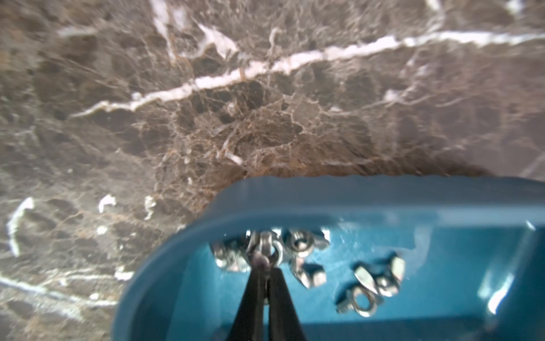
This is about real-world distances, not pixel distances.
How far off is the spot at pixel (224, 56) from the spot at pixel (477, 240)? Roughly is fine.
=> approximately 8 inches
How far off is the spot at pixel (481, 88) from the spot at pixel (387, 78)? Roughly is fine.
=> approximately 2 inches
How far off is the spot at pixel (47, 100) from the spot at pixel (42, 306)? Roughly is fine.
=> approximately 5 inches
